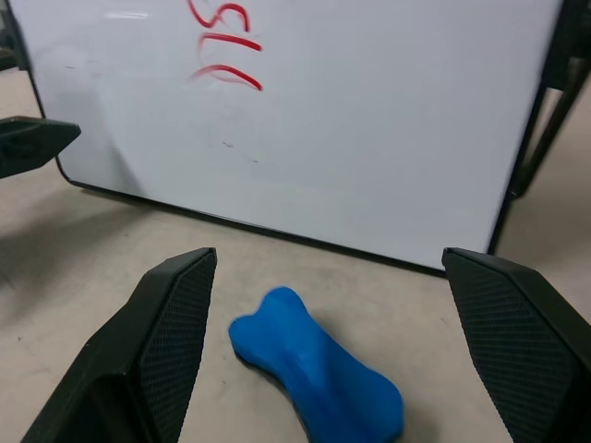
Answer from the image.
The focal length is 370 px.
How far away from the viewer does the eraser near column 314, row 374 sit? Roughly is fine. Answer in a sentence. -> The eraser near column 314, row 374 lies at roughly 0.13 m from the camera.
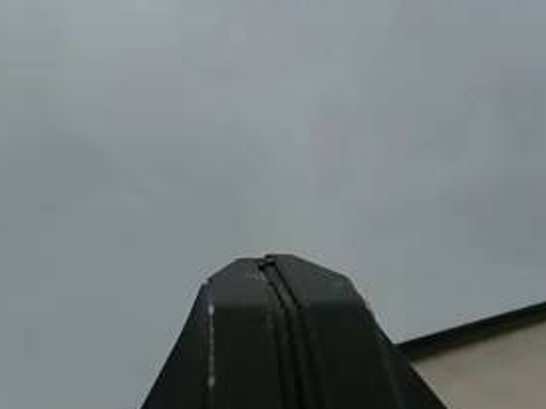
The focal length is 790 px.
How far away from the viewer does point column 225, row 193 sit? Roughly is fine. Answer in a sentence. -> Point column 225, row 193 lies at roughly 0.15 m from the camera.
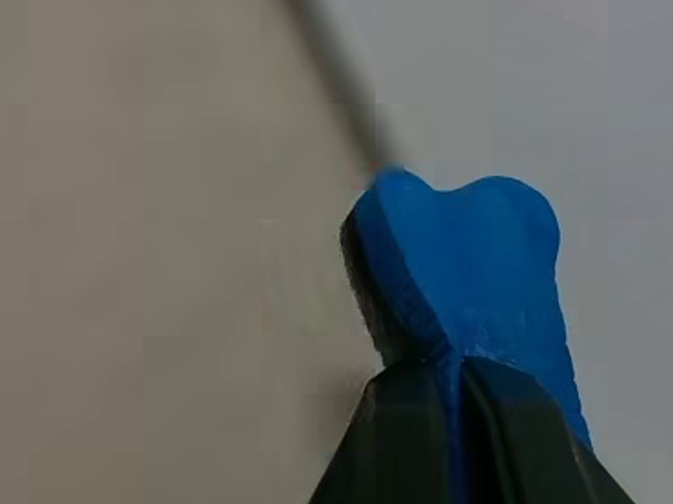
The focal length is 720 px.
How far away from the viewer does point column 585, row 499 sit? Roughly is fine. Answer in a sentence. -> Point column 585, row 499 lies at roughly 0.07 m from the camera.
